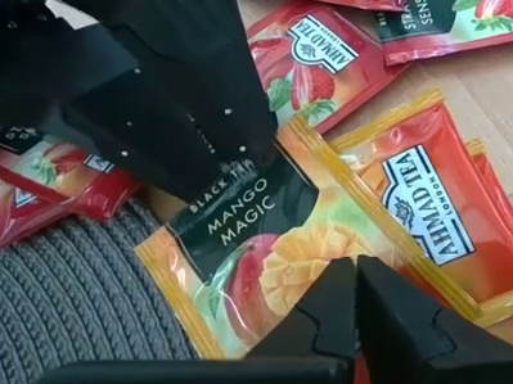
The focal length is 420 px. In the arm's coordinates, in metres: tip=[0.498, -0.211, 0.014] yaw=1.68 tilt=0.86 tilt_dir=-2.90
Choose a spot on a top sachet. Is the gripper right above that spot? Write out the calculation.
Top sachet: at (270, 236)
Going straight down, the gripper lands at: (354, 282)
Offset right in the image ~ -0.023 m
Offset up in the image ~ 0.012 m
Image right, in the arm's axes = (cos(yaw), sin(yaw)) = (cos(1.68), sin(1.68)) = (-0.109, 0.994)
Image up, in the arm's axes = (-sin(yaw), cos(yaw)) = (-0.994, -0.109)
Move = offset right * image right + offset up * image up = -0.023 * (-0.109, 0.994) + 0.012 * (-0.994, -0.109) = (-0.009, -0.024) m
New position = tip + move = (0.498, -0.211) + (-0.009, -0.024) = (0.489, -0.235) m
Distance to move = sqrt((-0.009)**2 + (-0.024)**2) = 0.026 m
Lined up (within 0.02 m)? 0.026 >= 0.02, so no
